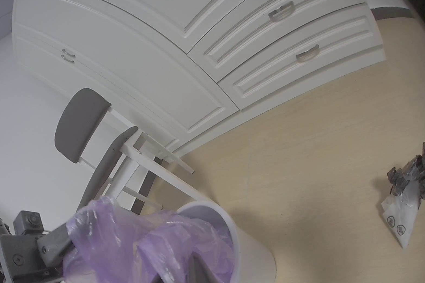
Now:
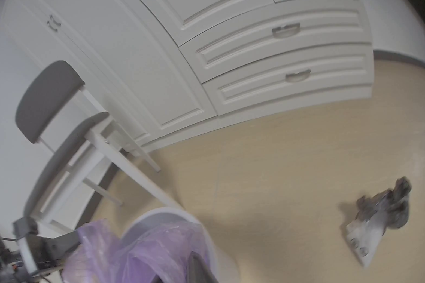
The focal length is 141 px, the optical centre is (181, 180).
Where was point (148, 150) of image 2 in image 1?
[180, 155]
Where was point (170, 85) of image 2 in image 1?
[188, 91]
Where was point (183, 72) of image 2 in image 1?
[197, 76]
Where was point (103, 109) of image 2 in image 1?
[132, 124]
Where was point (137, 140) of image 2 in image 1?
[168, 147]
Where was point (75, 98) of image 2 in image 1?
[105, 119]
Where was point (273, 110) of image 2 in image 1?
[293, 93]
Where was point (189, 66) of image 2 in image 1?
[202, 69]
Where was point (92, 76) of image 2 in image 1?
[116, 96]
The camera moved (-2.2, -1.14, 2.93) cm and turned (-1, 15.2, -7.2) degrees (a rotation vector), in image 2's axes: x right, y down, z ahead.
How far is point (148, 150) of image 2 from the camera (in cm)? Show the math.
Match in image 1: (180, 155)
Lens distortion: small
Without the rotation = (180, 155) rotated by (1, -15.2, 7.2) degrees = (145, 149)
Disparity in x = 145 - 148 = -3 px, too small to triangulate
Depth by eye ≈ 106.3 cm
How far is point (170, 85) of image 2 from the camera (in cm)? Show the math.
Match in image 1: (188, 91)
Lens distortion: too large to triangulate
Depth by eye ≈ 58.8 cm
